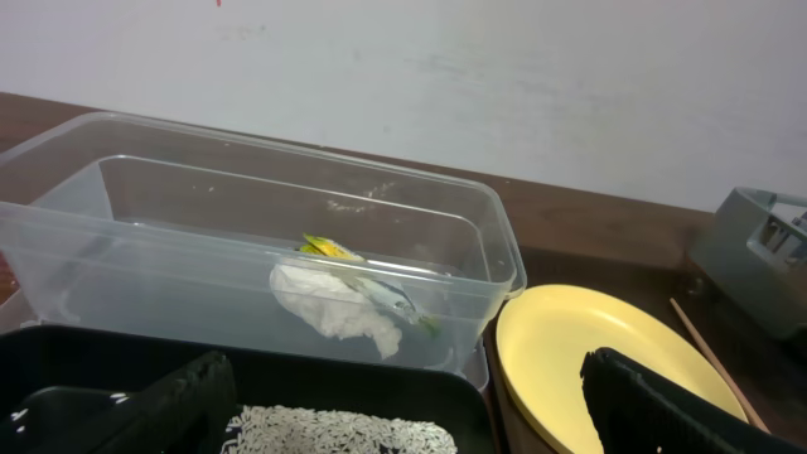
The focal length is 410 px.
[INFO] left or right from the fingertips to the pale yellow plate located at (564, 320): right
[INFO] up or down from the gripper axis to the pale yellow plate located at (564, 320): down
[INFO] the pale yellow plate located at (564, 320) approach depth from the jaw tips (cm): 22
